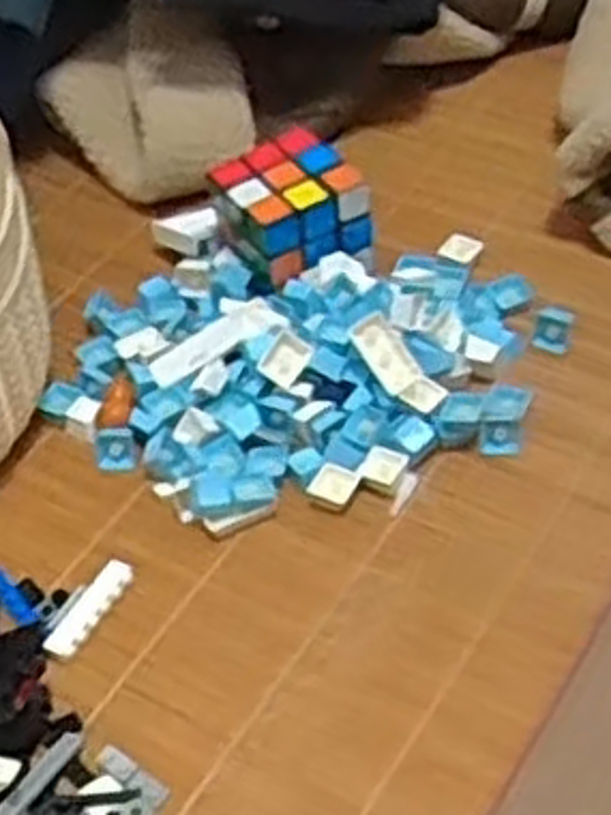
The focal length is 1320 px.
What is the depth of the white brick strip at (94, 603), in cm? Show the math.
Endpoints: (124, 561), (49, 653)
Physical span ≈ 4.9 cm
Span in the image = √((124 - 49)² + (653 - 561)²) = 119 px
Depth = focal length × physical span / span in the image = 1320 × 4.9 / 119 = 54.4 cm
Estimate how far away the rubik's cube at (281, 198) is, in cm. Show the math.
Endpoints: (223, 232), (363, 176)
Physical span ≈ 7.6 cm
Span in the image = √((363 - 223)² + (232 - 176)²) = 151 px
Depth = focal length × physical span / span in the image = 1320 × 7.6 / 151 = 66.4 cm
